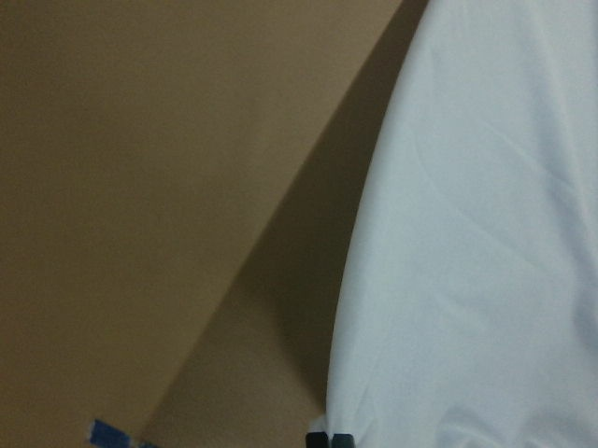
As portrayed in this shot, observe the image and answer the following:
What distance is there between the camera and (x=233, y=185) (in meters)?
0.20

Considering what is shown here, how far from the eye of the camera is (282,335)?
20.8cm

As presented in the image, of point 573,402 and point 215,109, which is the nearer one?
point 215,109

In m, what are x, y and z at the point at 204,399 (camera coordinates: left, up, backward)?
(0.043, -0.078, -0.196)

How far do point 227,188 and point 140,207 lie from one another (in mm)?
39

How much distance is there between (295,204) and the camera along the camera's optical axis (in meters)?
0.21

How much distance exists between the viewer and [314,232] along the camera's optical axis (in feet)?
0.70

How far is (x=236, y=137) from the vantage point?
201mm

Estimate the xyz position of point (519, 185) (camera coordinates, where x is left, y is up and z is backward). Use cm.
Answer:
(-13.0, 2.5, -25.8)

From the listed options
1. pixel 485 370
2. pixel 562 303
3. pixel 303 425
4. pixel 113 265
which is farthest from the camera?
pixel 562 303

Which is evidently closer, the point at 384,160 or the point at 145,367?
the point at 145,367

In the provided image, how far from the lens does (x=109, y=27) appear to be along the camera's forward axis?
7.17 inches

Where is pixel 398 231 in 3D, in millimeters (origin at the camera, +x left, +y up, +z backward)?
(-52, -2, -227)

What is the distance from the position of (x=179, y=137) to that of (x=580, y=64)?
0.26 m

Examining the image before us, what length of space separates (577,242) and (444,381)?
130 mm

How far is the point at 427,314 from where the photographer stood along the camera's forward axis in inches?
9.21

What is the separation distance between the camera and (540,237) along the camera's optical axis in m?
0.27

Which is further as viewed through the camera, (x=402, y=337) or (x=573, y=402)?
(x=573, y=402)

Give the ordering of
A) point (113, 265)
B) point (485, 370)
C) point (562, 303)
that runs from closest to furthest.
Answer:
point (113, 265)
point (485, 370)
point (562, 303)

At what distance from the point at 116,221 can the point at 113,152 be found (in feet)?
0.10

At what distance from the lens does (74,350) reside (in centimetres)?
17.8

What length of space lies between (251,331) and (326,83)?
0.13 meters

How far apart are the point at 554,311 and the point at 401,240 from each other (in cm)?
12.0
